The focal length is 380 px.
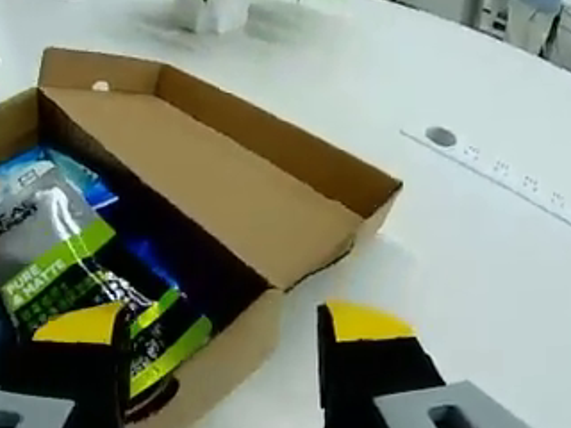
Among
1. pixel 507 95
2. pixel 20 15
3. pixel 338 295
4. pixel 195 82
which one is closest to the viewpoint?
pixel 338 295

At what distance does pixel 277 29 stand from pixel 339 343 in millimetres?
674

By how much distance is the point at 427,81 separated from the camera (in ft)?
1.750

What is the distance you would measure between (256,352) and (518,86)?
0.646 meters

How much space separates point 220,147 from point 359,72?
0.313 metres

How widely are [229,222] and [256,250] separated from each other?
28mm

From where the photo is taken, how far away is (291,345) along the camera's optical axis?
24.3 centimetres

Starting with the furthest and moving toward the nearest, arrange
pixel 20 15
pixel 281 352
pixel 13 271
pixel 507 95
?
pixel 20 15 → pixel 507 95 → pixel 281 352 → pixel 13 271

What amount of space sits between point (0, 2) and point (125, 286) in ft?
4.485

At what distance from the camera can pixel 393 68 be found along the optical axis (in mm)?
558

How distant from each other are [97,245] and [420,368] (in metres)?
0.171

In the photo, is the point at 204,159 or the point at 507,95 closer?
the point at 204,159

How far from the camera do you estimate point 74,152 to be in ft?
0.859

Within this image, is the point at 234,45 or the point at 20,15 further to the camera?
the point at 20,15

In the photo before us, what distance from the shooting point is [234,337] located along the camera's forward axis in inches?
6.28

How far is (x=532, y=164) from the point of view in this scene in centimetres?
40.2

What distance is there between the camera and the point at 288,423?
0.205 m

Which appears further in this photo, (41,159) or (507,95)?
(507,95)

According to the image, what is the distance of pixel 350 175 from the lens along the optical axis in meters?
0.302

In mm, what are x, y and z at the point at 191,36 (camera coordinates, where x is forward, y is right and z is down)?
(601, -162, -315)

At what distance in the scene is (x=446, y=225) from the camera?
0.327 metres

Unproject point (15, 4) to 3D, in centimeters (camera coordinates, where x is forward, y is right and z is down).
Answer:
(82.9, -85.2, -64.5)

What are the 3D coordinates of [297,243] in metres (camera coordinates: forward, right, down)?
(0.216, 0.007, 0.017)
